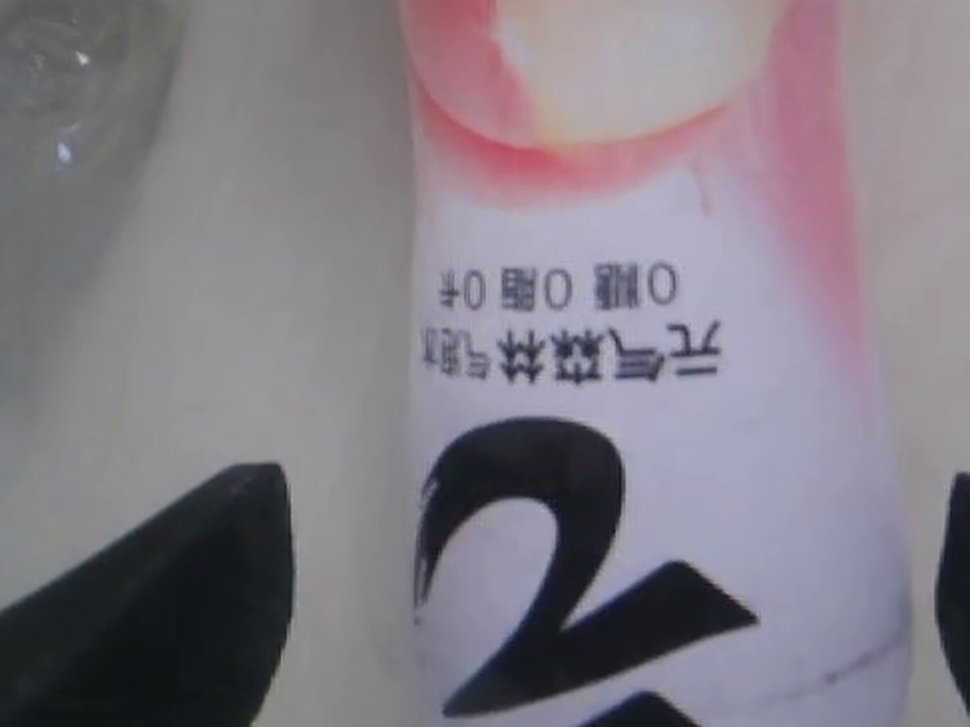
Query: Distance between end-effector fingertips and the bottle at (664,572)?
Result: 19mm
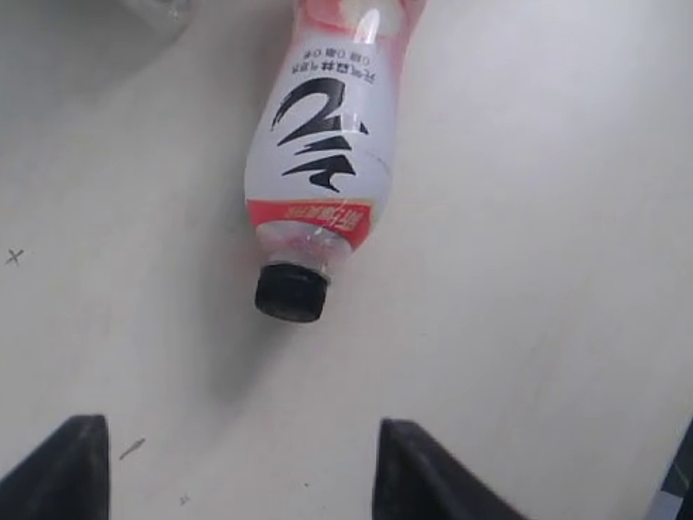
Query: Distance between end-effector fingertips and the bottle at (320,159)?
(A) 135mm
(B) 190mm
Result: B
